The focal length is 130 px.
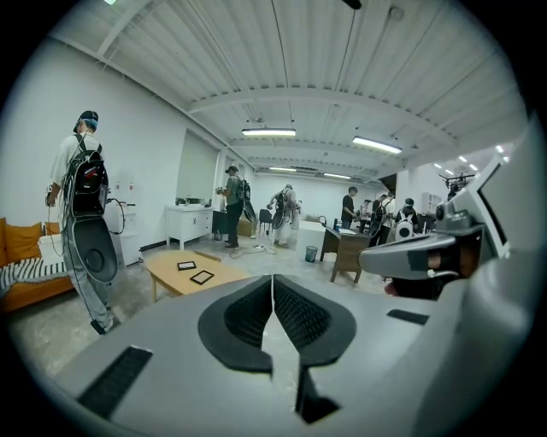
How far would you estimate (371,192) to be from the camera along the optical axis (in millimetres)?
4978

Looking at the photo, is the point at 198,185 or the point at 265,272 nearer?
the point at 265,272

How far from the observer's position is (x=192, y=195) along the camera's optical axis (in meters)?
2.847

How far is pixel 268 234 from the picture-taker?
4010mm

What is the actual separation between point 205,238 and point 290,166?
13.498ft

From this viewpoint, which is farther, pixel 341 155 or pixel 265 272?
pixel 341 155

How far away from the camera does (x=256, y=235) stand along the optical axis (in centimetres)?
374.5

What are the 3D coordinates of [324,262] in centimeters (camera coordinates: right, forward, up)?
(105.4, 240.9, -95.3)

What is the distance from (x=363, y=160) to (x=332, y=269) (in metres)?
3.846

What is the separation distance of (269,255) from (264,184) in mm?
3833

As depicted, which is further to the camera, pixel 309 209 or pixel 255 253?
pixel 309 209

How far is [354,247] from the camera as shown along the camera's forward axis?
1628 millimetres

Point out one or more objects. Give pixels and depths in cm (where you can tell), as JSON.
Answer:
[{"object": "white cabinet", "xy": [190, 226], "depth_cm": 221.0}, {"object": "black backpack rig", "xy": [86, 213]}]

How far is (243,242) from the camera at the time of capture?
3.030 meters

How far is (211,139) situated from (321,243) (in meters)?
3.807

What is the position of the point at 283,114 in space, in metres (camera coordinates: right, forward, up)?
(0.227, 2.200, 2.031)

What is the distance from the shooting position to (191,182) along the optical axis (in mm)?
2749

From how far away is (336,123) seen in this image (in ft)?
7.141
